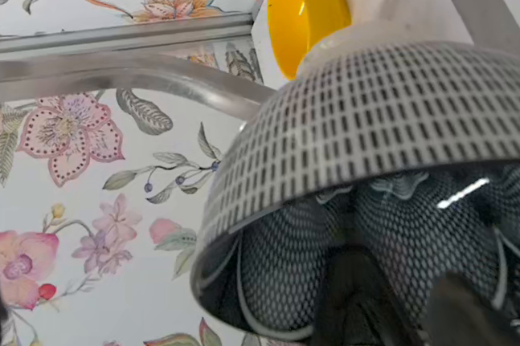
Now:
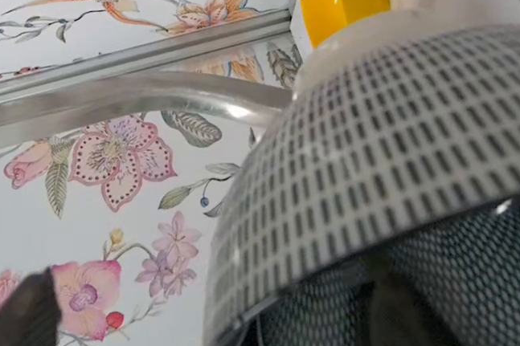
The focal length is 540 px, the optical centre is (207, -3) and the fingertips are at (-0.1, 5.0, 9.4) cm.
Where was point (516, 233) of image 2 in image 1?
[468, 225]
